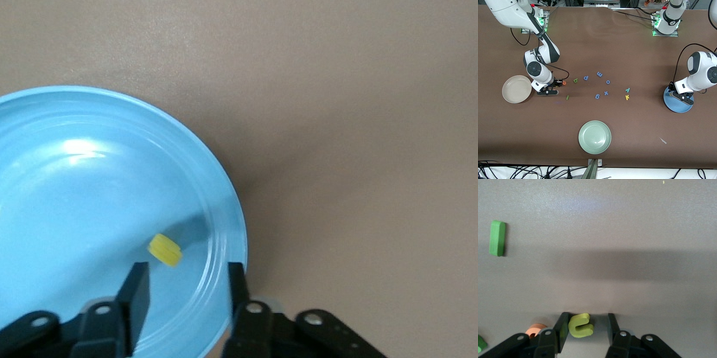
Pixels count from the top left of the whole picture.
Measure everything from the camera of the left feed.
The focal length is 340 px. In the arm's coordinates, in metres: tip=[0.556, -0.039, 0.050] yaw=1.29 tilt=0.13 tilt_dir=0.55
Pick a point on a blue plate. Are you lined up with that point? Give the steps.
Blue plate: at (223, 186)
Where the gripper would land: (184, 239)
Error right in the picture ≈ 0.024 m
Error up in the picture ≈ 0.036 m
Picture right, in the arm's axes = (cos(yaw), sin(yaw)) = (cos(1.29), sin(1.29)) = (0.277, 0.961)
Picture up, in the arm's axes = (-sin(yaw), cos(yaw)) = (-0.961, 0.277)
Move = error right · picture right + error up · picture up = 0.024 · (0.277, 0.961) + 0.036 · (-0.961, 0.277) = (-0.028, 0.033) m
Goal = tip + move = (0.556, -0.039) + (-0.028, 0.033) = (0.528, -0.006) m
Distance to move = √((-0.028)² + 0.033²) = 0.043 m
Lined up (within 0.02 m)? 0.043 ≥ 0.02, so no
